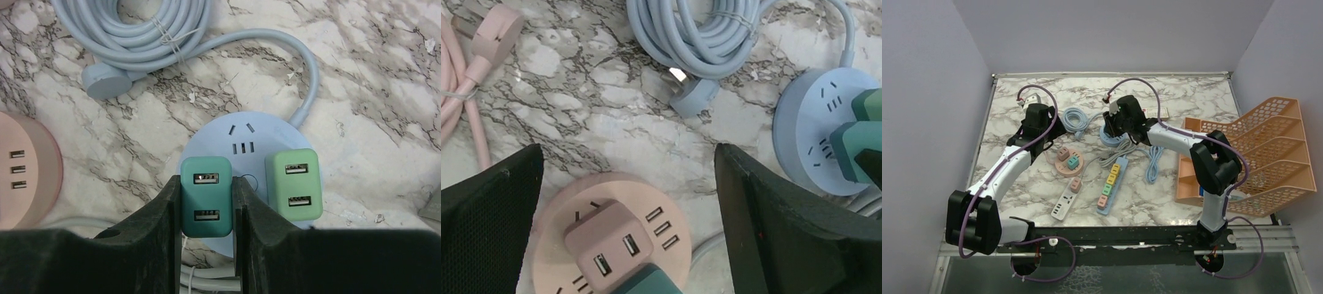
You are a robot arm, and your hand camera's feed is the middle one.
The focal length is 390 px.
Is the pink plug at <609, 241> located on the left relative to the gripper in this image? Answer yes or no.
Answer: Yes
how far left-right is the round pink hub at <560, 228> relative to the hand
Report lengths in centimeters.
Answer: Left: 4.7 cm
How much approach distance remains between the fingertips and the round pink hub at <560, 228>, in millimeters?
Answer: 13 mm
